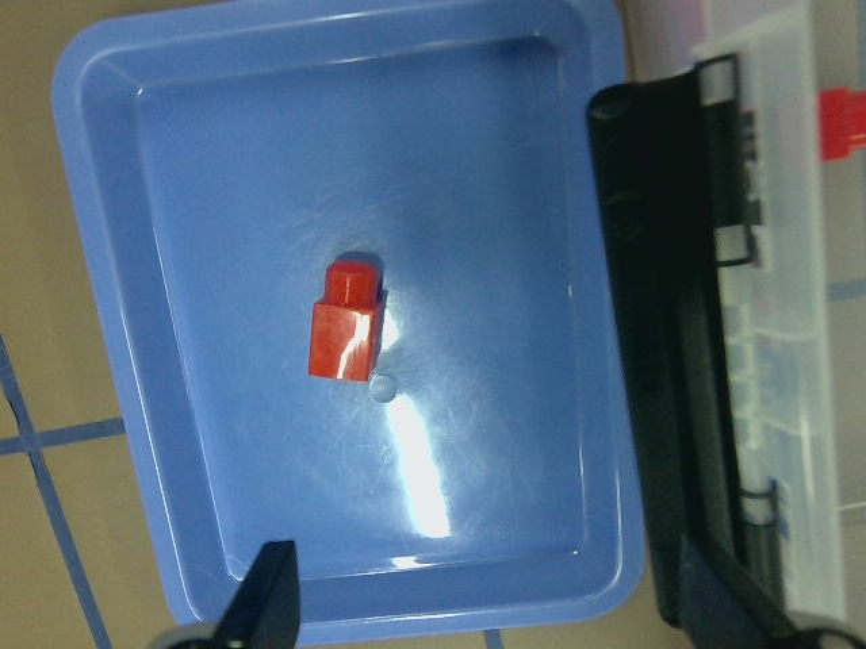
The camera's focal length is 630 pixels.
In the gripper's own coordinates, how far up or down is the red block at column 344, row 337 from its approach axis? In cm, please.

It's 3.6 centimetres up in the gripper's frame.

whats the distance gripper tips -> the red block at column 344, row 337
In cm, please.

Around 16.6 centimetres to the red block at column 344, row 337.

